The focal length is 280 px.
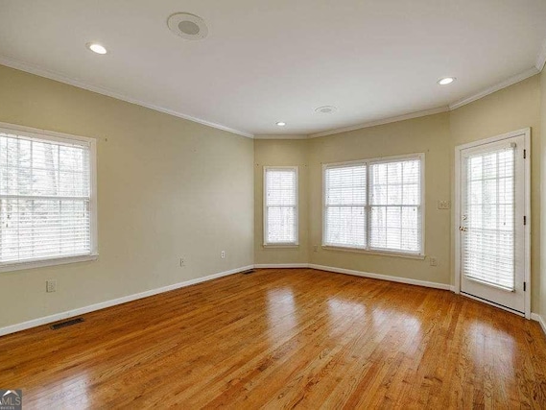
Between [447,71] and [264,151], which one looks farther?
[264,151]

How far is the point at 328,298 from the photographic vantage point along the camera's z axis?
3793mm

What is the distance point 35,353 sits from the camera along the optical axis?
2.33 meters

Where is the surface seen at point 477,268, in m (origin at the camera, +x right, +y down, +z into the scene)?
(2.68, 0.83, 3.67)

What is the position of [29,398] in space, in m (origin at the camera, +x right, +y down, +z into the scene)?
(-1.59, 1.26, 1.77)

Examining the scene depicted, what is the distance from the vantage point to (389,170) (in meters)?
4.71

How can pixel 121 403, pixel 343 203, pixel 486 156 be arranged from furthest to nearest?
pixel 343 203 → pixel 486 156 → pixel 121 403

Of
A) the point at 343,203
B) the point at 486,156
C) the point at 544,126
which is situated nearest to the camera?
the point at 544,126

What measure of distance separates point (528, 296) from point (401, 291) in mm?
1389

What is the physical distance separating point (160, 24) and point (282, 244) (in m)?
4.21

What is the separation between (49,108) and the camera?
2967 millimetres

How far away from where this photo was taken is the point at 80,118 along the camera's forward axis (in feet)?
10.5

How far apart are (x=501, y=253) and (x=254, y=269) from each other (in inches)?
150

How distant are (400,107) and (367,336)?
3.22 metres

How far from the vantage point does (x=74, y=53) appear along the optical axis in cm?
260

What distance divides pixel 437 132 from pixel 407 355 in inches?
130

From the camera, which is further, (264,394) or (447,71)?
(447,71)

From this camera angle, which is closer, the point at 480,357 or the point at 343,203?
the point at 480,357

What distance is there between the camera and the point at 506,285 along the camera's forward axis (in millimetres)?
3294

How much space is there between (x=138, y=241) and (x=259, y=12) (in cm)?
310

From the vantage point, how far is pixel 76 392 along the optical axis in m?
1.85

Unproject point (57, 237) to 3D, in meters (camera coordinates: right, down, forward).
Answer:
(-2.40, 0.36, 3.02)

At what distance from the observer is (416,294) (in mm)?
3963
